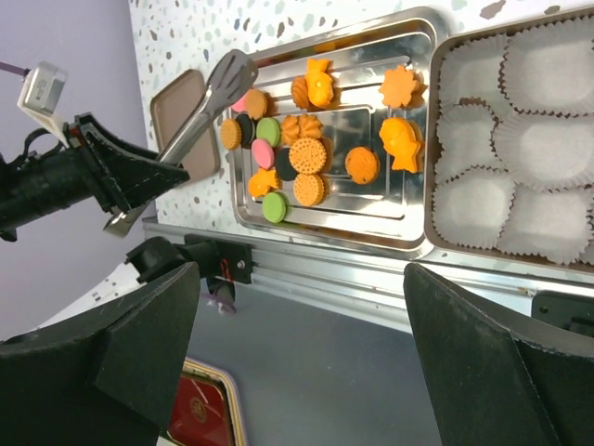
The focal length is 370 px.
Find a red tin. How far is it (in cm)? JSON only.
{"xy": [196, 409], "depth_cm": 78.4}
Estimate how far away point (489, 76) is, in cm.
31.7
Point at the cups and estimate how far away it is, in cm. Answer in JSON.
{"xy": [548, 139], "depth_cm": 30.8}
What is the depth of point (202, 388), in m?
0.749
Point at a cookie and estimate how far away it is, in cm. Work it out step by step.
Location: (306, 156)
Edges: (290, 158), (326, 153)
Size in the image = sqrt((326 - 290)**2 + (158 - 153)**2) = 36 px
Physical size ~ 4.7 cm
Distance = focal length * physical size / size in the image = 370 * 4.7 / 36 = 48.3 cm
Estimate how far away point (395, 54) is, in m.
0.389
